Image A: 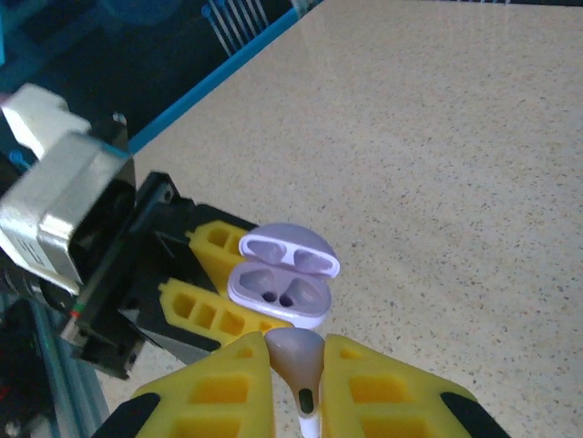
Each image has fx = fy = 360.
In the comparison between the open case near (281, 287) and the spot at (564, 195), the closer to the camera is the open case near (281, 287).
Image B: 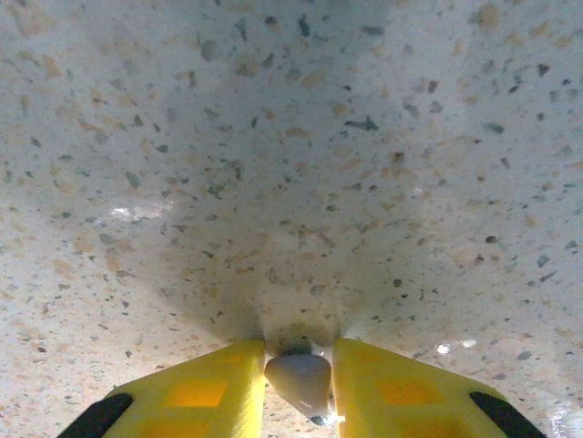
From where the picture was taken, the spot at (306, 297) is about 82 mm away.
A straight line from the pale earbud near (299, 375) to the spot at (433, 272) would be 40 mm long.
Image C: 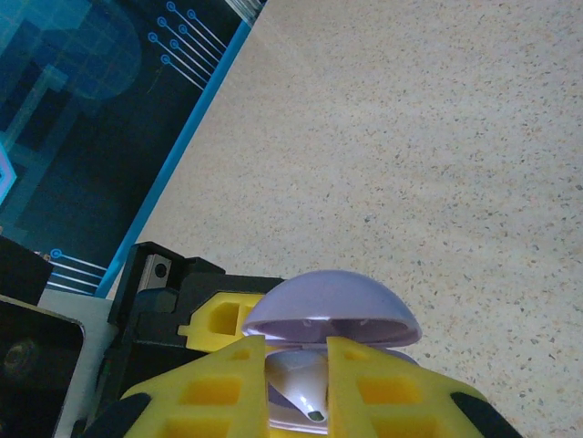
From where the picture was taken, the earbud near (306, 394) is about 86 mm away.
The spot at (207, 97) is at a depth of 761 mm.
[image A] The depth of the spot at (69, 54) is 582 mm.
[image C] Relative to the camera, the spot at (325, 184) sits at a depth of 411 mm.
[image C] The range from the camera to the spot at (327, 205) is 396 mm.
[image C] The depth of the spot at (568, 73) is 287 mm.
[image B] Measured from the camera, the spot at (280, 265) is 77 mm away.
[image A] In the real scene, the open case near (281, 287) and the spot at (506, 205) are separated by 256 mm, point to point.
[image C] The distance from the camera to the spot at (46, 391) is 93 mm.
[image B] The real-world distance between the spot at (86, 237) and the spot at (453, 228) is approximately 74 mm.
